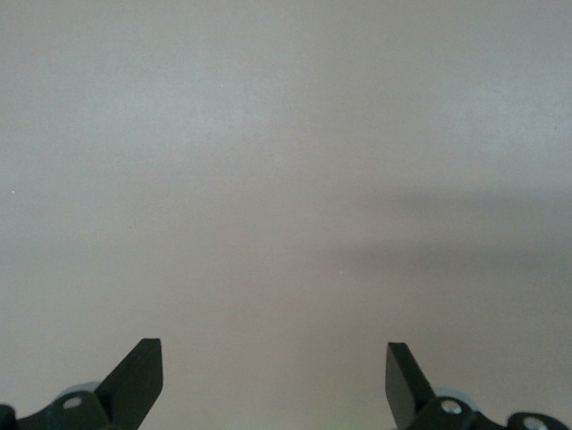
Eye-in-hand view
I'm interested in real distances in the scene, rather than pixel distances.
Pixel (409,31) lies at a distance from pixel (370,237) of about 313 millimetres.
From where the picture was taken, pixel (409,31) is about 555 millimetres away.
As the crow flies, pixel (421,183) to pixel (157,15) is 474 millimetres.
